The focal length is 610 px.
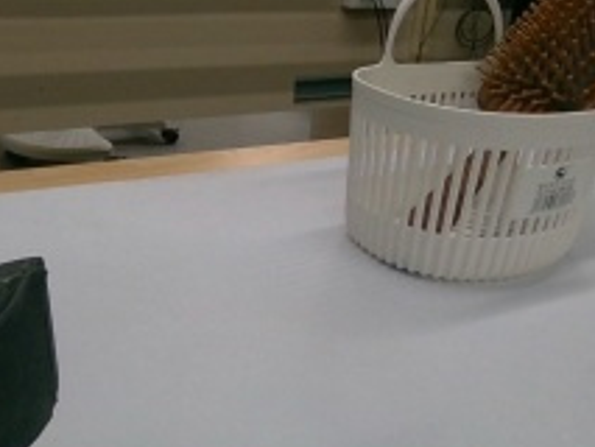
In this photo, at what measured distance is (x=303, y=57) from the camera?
163.0cm

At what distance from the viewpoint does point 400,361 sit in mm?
284

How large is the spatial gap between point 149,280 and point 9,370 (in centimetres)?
26.3

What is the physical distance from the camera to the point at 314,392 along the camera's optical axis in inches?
10.26

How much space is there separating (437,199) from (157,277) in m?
0.158

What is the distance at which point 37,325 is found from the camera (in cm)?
8.1

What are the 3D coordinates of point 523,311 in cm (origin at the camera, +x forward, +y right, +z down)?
(32.9, 12.1, 4.8)

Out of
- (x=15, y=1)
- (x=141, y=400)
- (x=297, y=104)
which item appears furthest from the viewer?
(x=297, y=104)

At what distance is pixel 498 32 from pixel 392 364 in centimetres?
24.2

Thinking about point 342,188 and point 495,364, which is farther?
point 342,188

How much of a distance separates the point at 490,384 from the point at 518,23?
240 millimetres

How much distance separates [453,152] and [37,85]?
1275 mm

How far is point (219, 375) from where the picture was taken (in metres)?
0.266

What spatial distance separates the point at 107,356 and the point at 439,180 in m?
0.187

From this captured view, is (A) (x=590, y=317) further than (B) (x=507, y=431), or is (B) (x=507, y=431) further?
(A) (x=590, y=317)

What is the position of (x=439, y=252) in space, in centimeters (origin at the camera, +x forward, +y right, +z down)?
(34.0, 7.8, 1.7)

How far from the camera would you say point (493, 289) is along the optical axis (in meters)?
0.348

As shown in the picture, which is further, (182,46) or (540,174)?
(182,46)

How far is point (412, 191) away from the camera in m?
0.332

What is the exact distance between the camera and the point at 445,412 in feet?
0.840

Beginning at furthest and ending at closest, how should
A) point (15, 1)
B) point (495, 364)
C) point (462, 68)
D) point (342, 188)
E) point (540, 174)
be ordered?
point (15, 1) > point (342, 188) > point (462, 68) > point (540, 174) > point (495, 364)

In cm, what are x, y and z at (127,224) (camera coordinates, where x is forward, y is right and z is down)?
(38.9, -11.1, 0.1)

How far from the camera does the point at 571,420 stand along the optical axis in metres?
0.257
